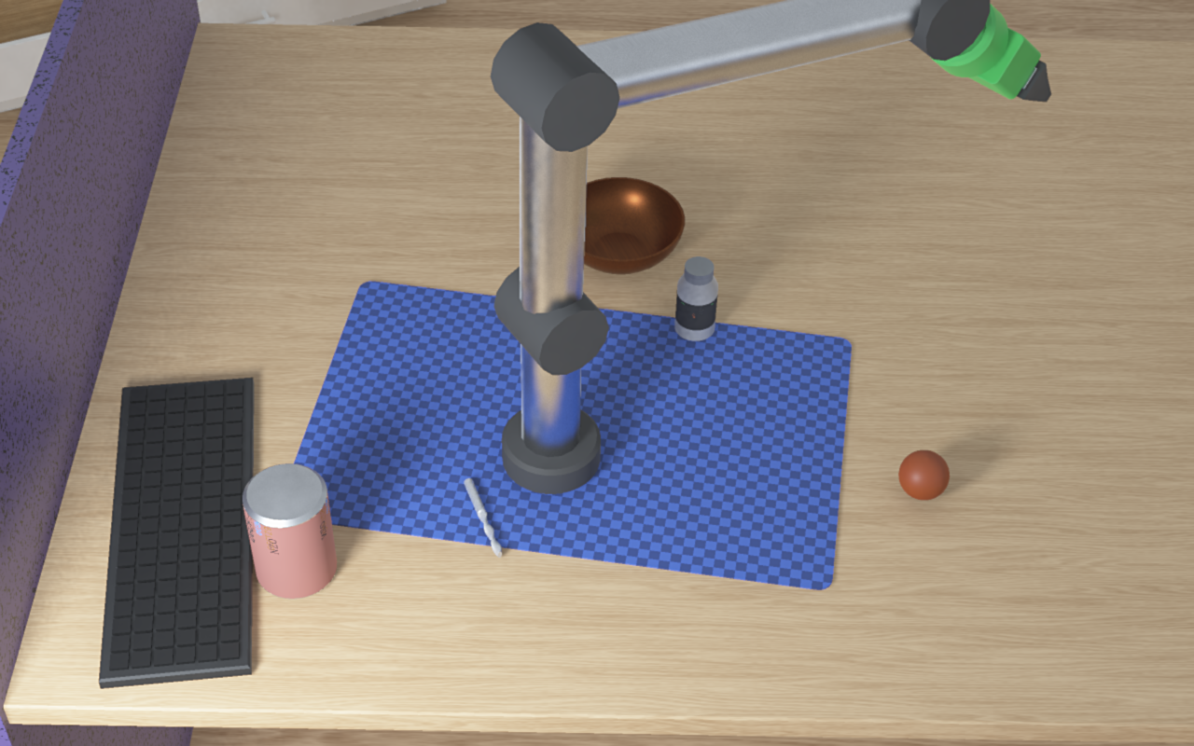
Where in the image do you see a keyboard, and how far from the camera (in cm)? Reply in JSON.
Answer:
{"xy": [180, 536], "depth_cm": 166.4}

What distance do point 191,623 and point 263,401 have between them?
0.953 ft

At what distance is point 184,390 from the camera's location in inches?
70.54

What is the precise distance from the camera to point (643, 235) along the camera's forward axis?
198.7 cm

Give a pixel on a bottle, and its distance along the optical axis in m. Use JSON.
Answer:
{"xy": [696, 300], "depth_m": 1.834}

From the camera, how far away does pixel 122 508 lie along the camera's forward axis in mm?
1683

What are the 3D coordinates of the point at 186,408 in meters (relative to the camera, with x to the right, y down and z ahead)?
(-0.407, 0.036, 1.778)

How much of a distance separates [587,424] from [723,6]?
1914 millimetres

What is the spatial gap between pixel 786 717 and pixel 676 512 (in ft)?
0.80

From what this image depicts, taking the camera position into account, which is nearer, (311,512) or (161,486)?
(311,512)

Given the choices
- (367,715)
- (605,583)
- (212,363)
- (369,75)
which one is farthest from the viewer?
(369,75)

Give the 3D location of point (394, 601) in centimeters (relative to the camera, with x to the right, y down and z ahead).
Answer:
(-18.5, 20.8, 163.3)

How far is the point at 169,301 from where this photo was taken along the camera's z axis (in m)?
1.91

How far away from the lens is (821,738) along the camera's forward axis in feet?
7.59

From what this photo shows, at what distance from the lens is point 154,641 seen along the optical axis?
1.58m

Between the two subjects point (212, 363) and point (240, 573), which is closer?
point (240, 573)

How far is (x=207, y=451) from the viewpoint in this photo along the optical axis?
1735 mm

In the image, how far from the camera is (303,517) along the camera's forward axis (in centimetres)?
156.0

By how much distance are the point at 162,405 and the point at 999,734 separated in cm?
85.8
